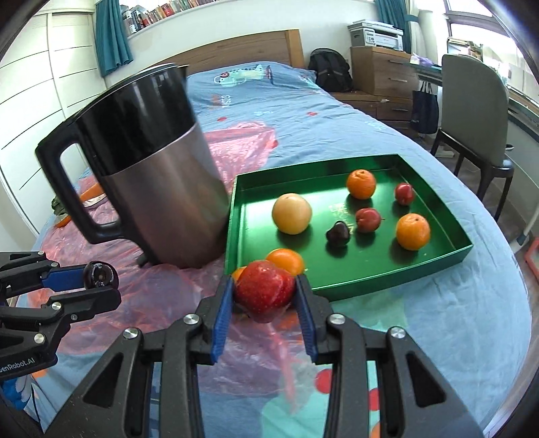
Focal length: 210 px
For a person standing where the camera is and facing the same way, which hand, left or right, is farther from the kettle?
right
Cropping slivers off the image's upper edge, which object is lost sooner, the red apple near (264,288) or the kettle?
the kettle
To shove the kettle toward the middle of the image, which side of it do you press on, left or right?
left
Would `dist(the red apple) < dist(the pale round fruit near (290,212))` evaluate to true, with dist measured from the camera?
yes
